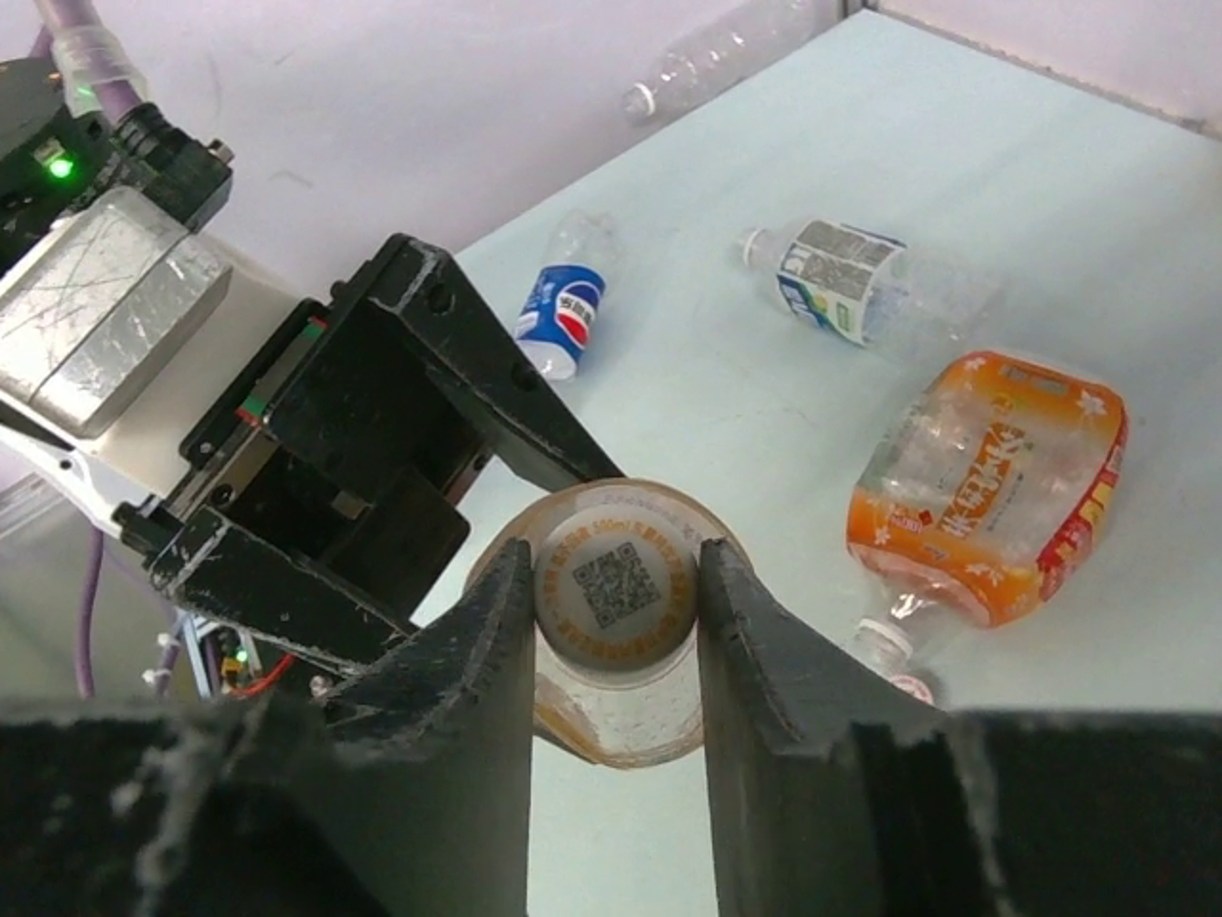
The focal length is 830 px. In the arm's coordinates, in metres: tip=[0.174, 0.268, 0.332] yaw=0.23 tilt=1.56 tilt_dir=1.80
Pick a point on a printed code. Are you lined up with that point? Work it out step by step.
Printed code: at (613, 577)
Going straight down, the gripper lands at: (619, 558)
Gap right in the picture: about 0.002 m
Gap up in the picture: about -0.009 m
Picture right, in the arm's axes = (cos(yaw), sin(yaw)) = (cos(0.23), sin(0.23)) = (0.974, 0.228)
Picture up, in the arm's axes = (-sin(yaw), cos(yaw)) = (-0.228, 0.974)
Move = gap right * picture right + gap up * picture up = 0.002 * (0.974, 0.228) + (-0.009) * (-0.228, 0.974) = (0.004, -0.008) m
Target = tip + move = (0.174, 0.268) + (0.004, -0.008) = (0.178, 0.260) m
Length of the move = sqrt(0.004^2 + (-0.008)^2) = 0.009 m
Lined up (within 0.02 m)? 0.009 < 0.02, so yes
